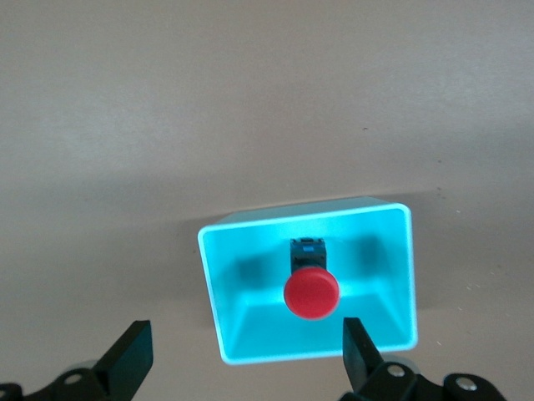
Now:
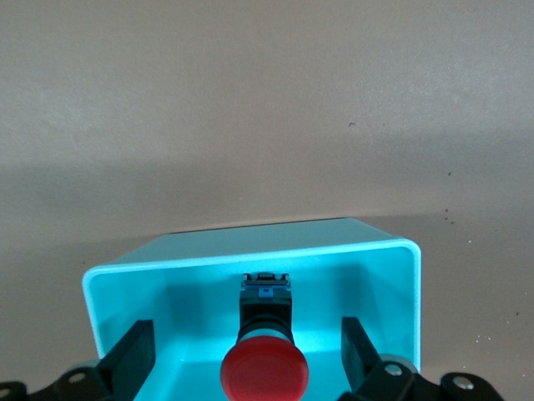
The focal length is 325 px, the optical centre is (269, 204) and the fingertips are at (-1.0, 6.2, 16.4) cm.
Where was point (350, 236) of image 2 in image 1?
[363, 204]
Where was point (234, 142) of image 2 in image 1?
[281, 145]
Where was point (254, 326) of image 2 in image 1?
[303, 266]
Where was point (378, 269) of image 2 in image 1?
[386, 231]
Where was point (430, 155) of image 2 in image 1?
[424, 148]
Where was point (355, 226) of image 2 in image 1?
[368, 200]
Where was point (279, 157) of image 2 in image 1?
[313, 154]
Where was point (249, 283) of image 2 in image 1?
[296, 244]
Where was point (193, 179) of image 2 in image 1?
[253, 172]
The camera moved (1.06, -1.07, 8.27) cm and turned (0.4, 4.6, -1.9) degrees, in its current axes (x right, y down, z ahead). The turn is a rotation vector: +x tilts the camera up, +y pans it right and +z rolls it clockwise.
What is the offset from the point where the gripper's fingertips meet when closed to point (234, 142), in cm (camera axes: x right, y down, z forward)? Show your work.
In image 1: (281, 145)
Lens distortion: small
With the camera's turn undone = (281, 145) rotated by (-0.4, -4.6, 1.9) degrees = (257, 147)
Shift in x = 257 − 234 = 23 px
Pixels from centre = 257 − 269 = -12 px
Depth = (focal length × move right − pixels from centre × move ahead) ÷ shift = (325 × 1.06 − (-12) × 8.27) ÷ 23 = (344.5 − (-99.24)) ÷ 23 = 443.74 ÷ 23 = 19.3 cm
Right of the camera = (x − centre x) × depth ÷ focal length = (234 − 269) × 19.3 ÷ 325 = -2.1 cm
Down from the camera = (y − centre y) × depth ÷ focal length = (142 − 204) × 19.3 ÷ 325 = -3.7 cm
Offset = (right, down, depth) − fingertips = (-2.1, -3.7, 19.3) − (-1.0, 6.2, 16.4) = (-1.1, -9.9, 2.9) cm
If I closed now, would that point be between the fingertips? no
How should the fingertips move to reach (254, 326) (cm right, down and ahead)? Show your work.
In image 1: (303, 266)
Lens distortion: small
With the camera's turn undone = (303, 266) rotated by (-0.4, -4.6, 1.9) degrees = (275, 269)
Shift in y = 269 − 326 = -57 px
Pixels from centre = 269 − 204 = 65 px
Depth = (focal length × move down − pixels from centre × move ahead) ÷ shift = (325 × (-1.07) − 65 × 8.27) ÷ (-57) = (-347.75 − 537.55) ÷ (-57) = -885.3 ÷ (-57) = 15.5 cm
Right of the camera = (x − centre x) × depth ÷ focal length = (254 − 269) × 15.5 ÷ 325 = -0.7 cm
Down from the camera = (y − centre y) × depth ÷ focal length = (326 − 204) × 15.5 ÷ 325 = 5.8 cm
Offset = (right, down, depth) − fingertips = (-0.7, 5.8, 15.5) − (-1.0, 6.2, 16.4) = (0.3, -0.4, -0.9) cm
If I closed now, would that point be between the fingertips? yes
